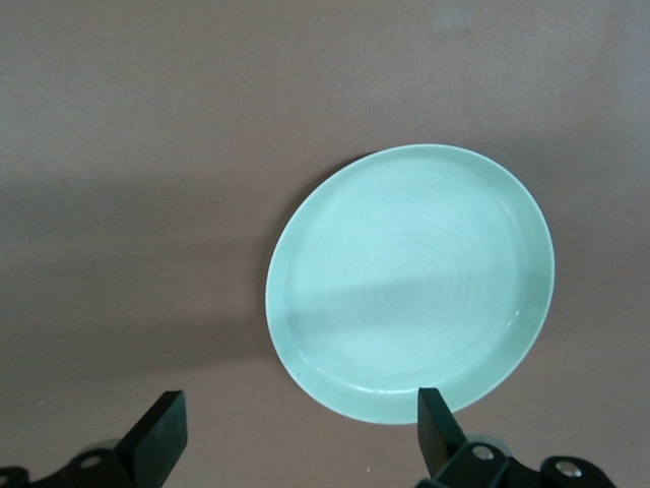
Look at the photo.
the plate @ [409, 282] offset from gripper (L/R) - 6 cm right
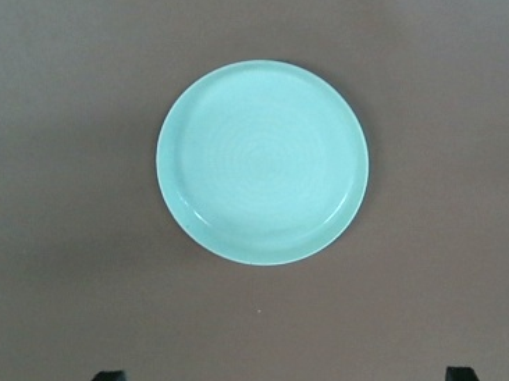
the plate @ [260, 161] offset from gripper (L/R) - 5 cm left
